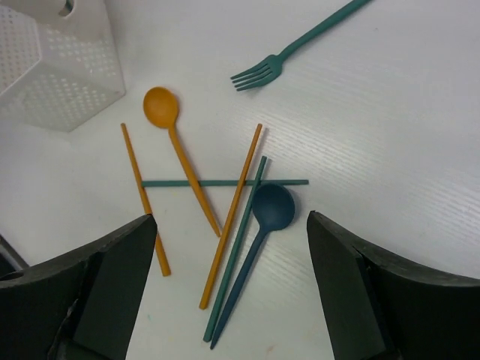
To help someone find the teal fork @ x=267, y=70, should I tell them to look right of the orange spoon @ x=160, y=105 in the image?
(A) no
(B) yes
(B) yes
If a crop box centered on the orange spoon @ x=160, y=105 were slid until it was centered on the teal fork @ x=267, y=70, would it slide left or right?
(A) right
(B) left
(A) right
